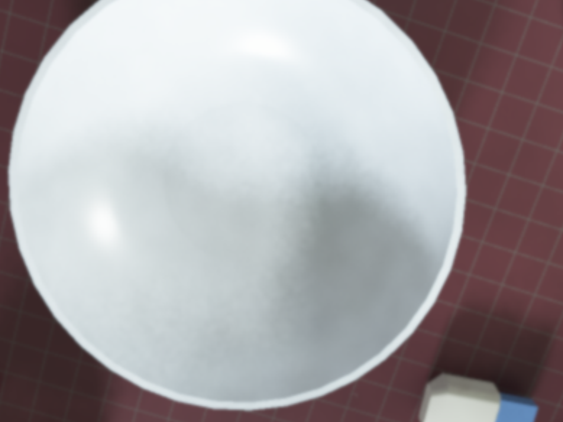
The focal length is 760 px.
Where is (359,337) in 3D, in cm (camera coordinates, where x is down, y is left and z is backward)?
(5.2, -3.2, -31.2)

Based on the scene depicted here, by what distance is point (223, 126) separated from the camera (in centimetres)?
32.4

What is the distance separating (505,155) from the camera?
1.074ft

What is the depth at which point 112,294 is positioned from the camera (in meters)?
0.320

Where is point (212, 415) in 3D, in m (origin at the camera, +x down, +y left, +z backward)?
(0.097, 0.033, -0.353)

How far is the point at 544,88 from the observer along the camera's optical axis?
1.056ft

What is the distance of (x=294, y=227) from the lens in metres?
0.331

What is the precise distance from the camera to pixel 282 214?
1.083 ft

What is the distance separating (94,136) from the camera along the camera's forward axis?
31.4cm

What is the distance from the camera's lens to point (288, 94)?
0.320 m
